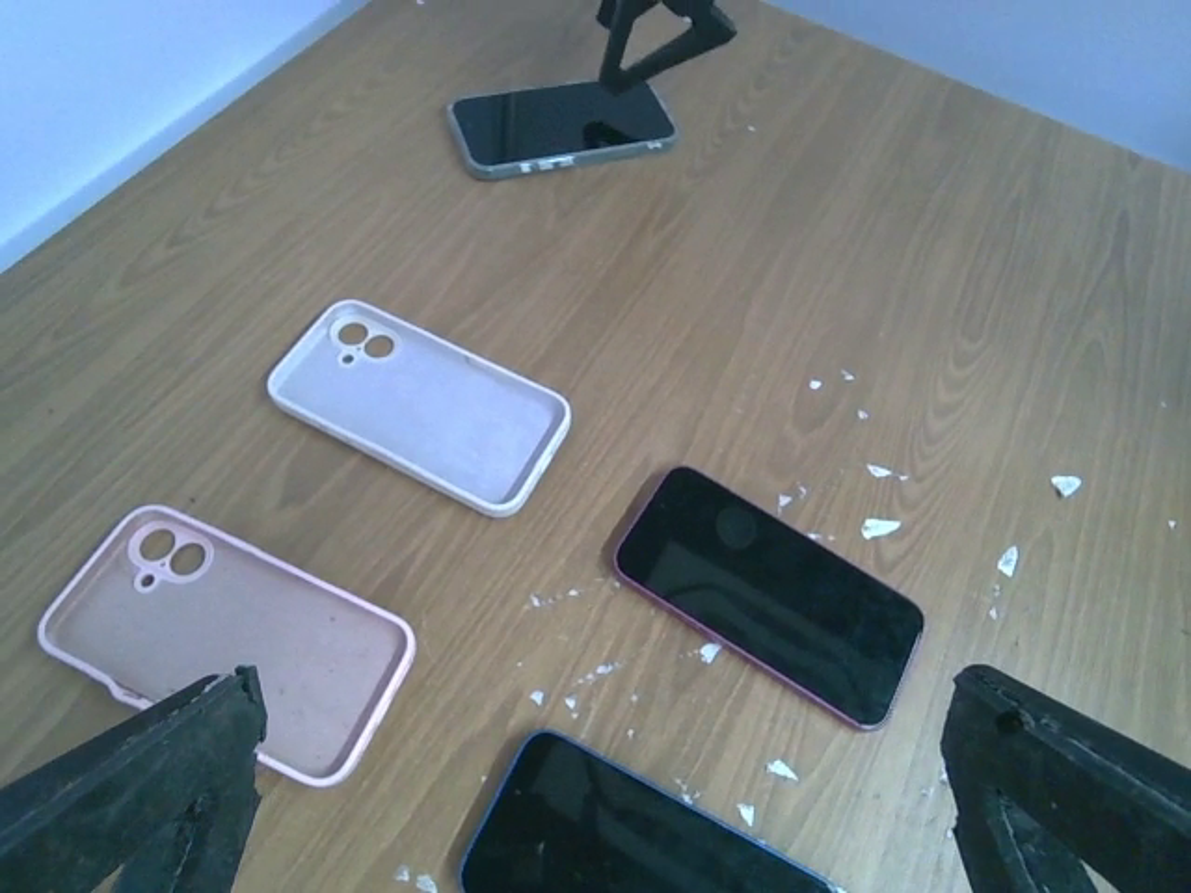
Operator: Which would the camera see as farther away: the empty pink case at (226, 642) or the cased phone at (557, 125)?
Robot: The cased phone lies farther out.
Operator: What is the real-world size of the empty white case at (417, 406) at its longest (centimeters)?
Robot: 15.5 centimeters or so.
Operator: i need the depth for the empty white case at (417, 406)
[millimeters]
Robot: 389 millimeters from the camera.
